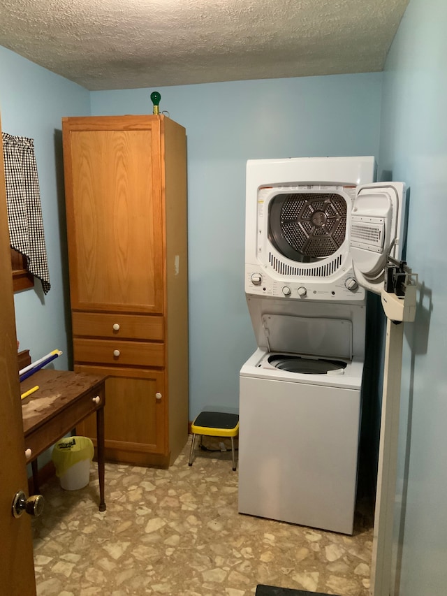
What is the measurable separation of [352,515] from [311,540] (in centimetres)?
23

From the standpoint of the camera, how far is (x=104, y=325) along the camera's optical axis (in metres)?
2.75

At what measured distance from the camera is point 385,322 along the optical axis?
2.36 m

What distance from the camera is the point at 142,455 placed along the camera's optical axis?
2.86 metres

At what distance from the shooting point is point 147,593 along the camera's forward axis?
1.92m

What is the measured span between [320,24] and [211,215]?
132 centimetres

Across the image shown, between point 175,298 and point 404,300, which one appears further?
point 175,298

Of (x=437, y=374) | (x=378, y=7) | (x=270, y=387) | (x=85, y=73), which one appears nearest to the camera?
(x=437, y=374)

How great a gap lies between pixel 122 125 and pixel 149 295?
95cm

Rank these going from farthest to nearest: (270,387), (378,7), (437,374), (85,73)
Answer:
(85,73)
(270,387)
(378,7)
(437,374)

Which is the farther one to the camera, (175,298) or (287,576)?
(175,298)

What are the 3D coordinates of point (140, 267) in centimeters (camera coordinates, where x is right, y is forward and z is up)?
(-48, 265, 17)

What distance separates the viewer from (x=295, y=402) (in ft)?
7.30

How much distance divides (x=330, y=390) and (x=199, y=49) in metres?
1.80

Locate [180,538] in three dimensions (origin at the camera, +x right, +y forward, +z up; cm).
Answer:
(-21, 224, -116)

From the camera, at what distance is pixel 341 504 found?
7.34 ft

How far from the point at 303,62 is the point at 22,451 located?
238 centimetres

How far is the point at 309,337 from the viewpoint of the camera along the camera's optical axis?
2.51 m

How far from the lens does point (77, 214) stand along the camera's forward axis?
2672 mm

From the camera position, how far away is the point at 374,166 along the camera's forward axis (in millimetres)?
2135

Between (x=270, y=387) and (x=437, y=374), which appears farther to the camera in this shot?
(x=270, y=387)

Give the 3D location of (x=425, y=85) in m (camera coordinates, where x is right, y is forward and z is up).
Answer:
(0.64, 1.45, 0.67)

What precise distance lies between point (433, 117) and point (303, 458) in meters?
1.62
